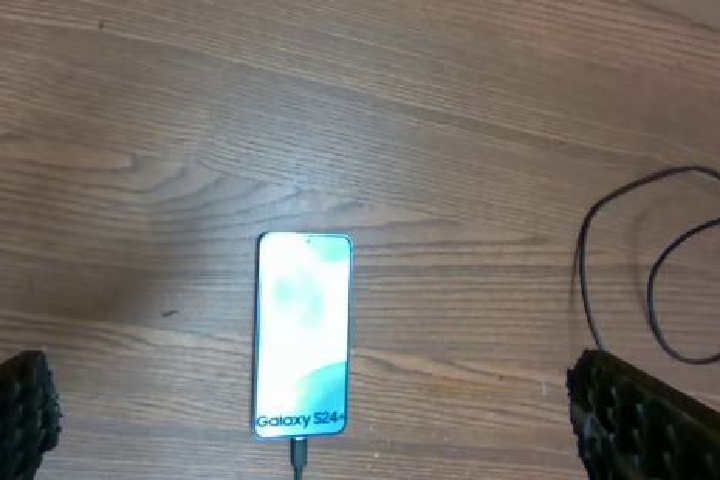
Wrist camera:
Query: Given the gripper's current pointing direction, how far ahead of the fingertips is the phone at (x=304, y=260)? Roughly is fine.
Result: About 26 cm.
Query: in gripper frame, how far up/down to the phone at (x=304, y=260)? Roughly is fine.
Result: 14 cm down.
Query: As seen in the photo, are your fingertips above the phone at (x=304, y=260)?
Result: No.
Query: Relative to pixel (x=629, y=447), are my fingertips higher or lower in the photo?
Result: Higher.
